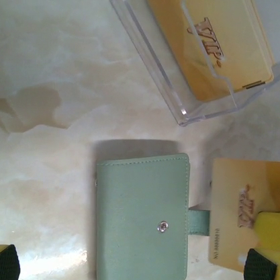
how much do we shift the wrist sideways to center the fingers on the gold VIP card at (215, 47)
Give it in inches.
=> 2.1 in to the right
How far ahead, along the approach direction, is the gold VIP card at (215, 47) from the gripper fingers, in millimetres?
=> Approx. 118 mm
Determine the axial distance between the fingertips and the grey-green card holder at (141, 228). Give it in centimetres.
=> Approx. 7.7 cm
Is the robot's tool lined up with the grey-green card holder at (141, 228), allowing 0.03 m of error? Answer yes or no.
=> No
